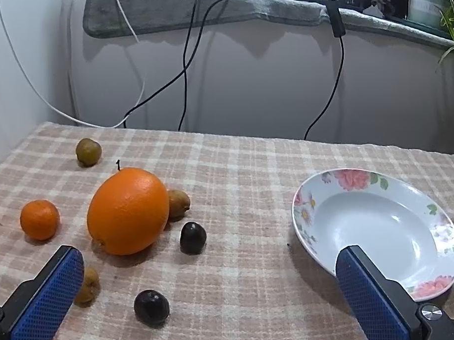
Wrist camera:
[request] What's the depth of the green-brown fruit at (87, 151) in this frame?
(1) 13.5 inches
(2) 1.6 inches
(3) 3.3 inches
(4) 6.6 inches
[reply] 1
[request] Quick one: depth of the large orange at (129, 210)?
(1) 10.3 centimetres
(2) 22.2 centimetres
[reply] 2
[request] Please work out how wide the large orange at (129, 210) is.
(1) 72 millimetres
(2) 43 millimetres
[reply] 1
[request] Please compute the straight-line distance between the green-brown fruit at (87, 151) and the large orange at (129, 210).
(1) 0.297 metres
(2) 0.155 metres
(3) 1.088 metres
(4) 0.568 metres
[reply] 2
